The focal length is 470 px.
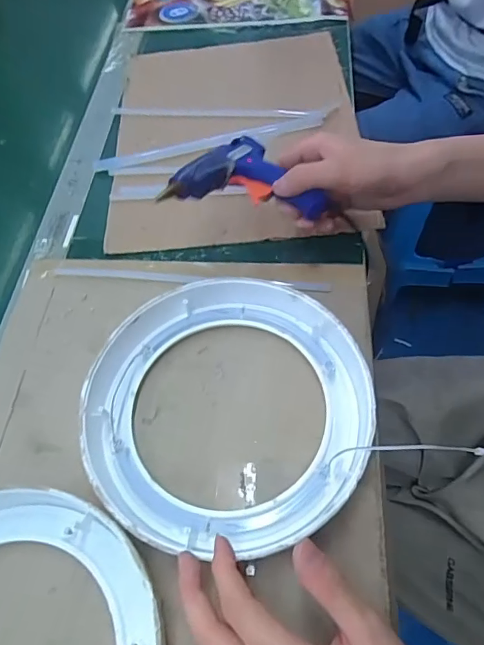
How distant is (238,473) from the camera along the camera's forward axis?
0.35 m

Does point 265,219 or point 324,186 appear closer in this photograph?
point 324,186

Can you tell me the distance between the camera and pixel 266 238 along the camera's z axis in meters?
0.47

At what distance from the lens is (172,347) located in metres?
0.40

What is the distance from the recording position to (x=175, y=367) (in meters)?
0.40

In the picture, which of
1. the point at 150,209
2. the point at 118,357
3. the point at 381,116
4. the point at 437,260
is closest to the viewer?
the point at 118,357

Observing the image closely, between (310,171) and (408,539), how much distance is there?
36.3cm

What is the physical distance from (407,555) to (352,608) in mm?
248

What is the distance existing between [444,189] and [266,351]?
0.671ft

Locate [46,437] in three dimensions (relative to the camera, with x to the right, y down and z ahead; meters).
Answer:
(-0.159, 0.094, 0.379)

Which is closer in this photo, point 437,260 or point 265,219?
point 265,219

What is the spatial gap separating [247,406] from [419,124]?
0.84 m

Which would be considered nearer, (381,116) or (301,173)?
(301,173)

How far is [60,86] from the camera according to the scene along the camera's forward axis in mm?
1130

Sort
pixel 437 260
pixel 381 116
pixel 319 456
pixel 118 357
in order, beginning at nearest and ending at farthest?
pixel 319 456, pixel 118 357, pixel 381 116, pixel 437 260

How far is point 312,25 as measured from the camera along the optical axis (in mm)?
672

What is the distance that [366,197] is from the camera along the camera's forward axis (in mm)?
399

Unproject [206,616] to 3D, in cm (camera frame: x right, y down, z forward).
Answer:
(-2.0, 16.3, 25.9)

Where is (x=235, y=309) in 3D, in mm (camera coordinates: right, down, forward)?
(-5, -12, 412)

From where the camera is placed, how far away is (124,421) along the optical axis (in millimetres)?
365

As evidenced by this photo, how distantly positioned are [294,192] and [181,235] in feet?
0.42

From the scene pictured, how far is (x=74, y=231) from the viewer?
495mm

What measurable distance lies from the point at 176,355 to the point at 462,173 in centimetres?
28.1
